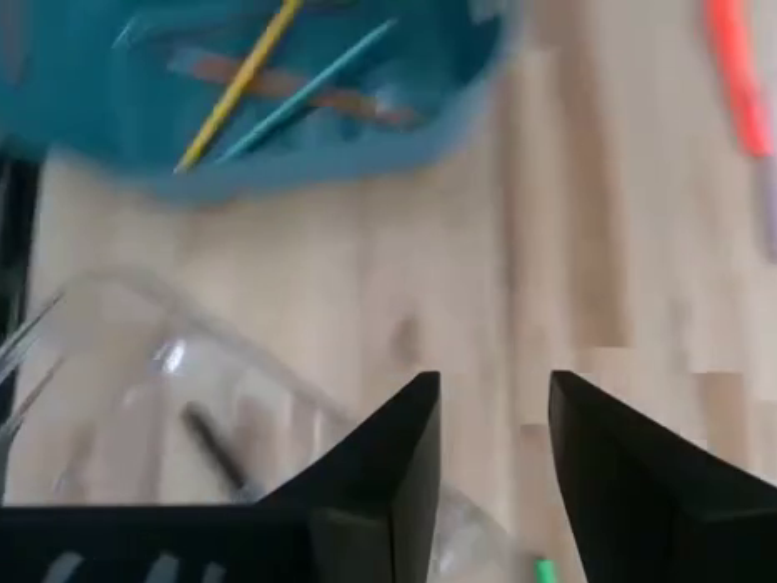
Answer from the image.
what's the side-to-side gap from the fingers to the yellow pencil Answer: Left: 0.167 m.
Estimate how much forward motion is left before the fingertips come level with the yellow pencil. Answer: Around 0.324 m.
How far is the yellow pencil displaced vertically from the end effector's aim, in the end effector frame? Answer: Up: 0.061 m.
